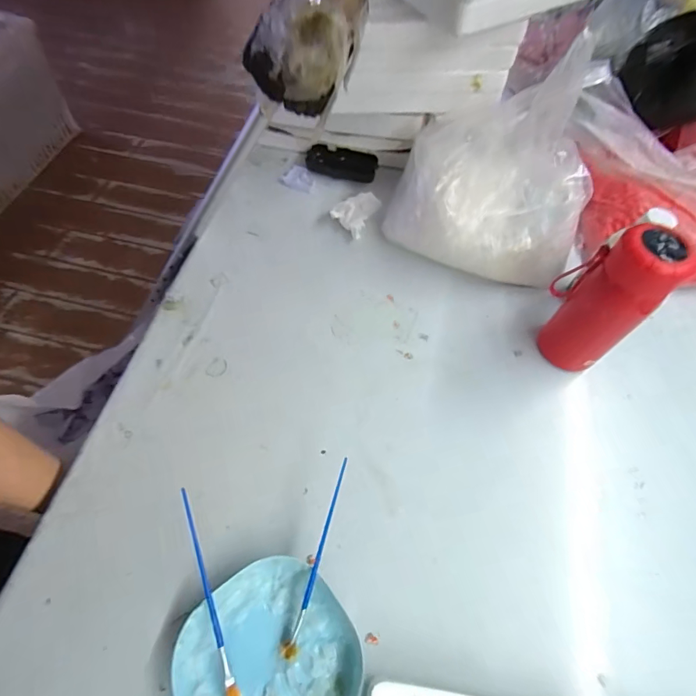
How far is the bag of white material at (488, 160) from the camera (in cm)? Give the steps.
Opposite edges: (587, 31), (386, 238)
Physical span parallel to the image plane ≈ 35.3 cm
Span in the image = √((587 - 386)² + (238 - 31)²) = 289 px
Focal length ≈ 420 px
Depth = focal length · physical span / span in the image = 420 · 35.3 / 289 = 51.3 cm
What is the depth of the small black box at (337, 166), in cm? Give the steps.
Opposite edges: (305, 157), (376, 170)
Physical span parallel to the image plane ≈ 11.7 cm
Span in the image = √((376 - 305)² + (170 - 157)²) = 72 px
Depth = focal length · physical span / span in the image = 420 · 11.7 / 72 = 68.2 cm
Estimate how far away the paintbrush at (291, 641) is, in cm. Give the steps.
Opposite edges: (347, 464), (283, 657)
Physical span parallel to the image plane ≈ 17.4 cm
Span in the image = √((347 - 283)² + (657 - 464)²) = 203 px
Depth = focal length · physical span / span in the image = 420 · 17.4 / 203 = 36.0 cm
